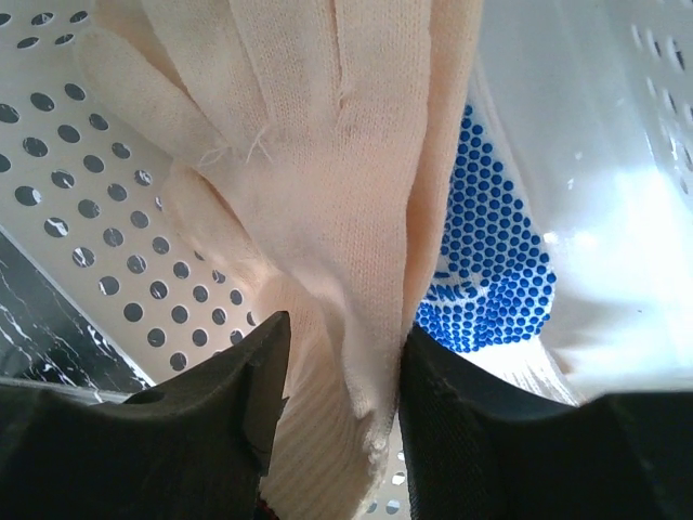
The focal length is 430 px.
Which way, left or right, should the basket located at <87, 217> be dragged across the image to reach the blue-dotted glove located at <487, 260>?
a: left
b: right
b
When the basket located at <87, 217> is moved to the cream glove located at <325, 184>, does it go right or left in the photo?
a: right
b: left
a
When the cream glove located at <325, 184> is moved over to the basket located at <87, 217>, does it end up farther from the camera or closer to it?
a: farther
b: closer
a
